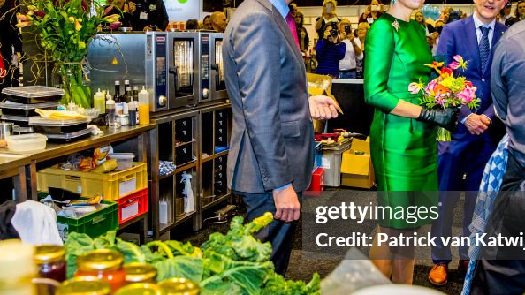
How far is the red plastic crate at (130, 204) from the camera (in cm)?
408.2
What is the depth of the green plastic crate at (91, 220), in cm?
337.3
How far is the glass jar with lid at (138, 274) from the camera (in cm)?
101.2
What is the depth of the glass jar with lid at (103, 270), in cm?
98.1
